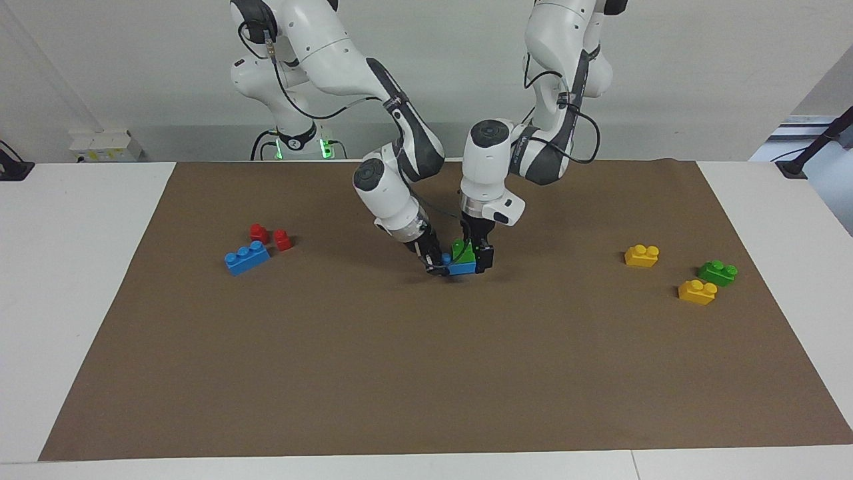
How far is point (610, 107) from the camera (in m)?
1.89
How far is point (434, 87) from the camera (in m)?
1.76
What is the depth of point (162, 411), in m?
0.82
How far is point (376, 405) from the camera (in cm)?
83.4
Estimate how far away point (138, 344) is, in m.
0.89
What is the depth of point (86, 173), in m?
1.18
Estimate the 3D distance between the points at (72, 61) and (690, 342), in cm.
226.4
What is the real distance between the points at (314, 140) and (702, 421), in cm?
124.6
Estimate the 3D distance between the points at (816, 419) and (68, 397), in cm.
151.9
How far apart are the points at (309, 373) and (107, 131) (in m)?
1.72
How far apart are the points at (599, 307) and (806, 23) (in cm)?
161.0
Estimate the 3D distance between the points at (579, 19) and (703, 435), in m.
0.84
